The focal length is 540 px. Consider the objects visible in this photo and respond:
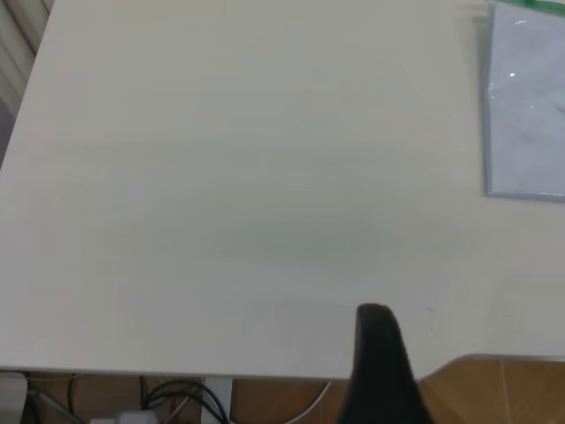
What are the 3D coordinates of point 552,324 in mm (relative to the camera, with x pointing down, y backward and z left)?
(95, -460, -228)

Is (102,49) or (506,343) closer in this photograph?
(506,343)

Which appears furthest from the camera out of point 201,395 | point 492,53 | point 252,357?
point 201,395

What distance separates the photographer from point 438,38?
1.975 ft

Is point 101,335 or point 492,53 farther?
point 492,53

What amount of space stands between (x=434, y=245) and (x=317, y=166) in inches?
5.28

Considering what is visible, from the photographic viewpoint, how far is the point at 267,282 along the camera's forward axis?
1.570 feet

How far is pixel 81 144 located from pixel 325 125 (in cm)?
24.4

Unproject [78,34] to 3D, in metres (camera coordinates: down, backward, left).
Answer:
(-0.198, -0.614, 0.227)

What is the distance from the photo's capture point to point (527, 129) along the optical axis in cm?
54.5

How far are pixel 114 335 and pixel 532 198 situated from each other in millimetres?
399

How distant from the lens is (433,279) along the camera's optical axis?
479 millimetres

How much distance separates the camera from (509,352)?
44.9 cm

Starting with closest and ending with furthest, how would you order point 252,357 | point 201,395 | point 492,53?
point 252,357
point 492,53
point 201,395

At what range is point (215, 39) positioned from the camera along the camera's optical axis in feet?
1.994

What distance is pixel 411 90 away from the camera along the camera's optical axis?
572mm

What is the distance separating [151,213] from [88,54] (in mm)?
215

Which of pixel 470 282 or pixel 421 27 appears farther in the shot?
pixel 421 27

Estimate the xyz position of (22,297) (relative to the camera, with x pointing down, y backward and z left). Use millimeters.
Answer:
(75, -475, 225)

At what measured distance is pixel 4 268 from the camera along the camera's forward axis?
487 millimetres

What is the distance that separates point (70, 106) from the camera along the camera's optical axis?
568mm

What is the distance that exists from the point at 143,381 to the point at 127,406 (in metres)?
0.059

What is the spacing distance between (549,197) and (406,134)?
0.482 feet
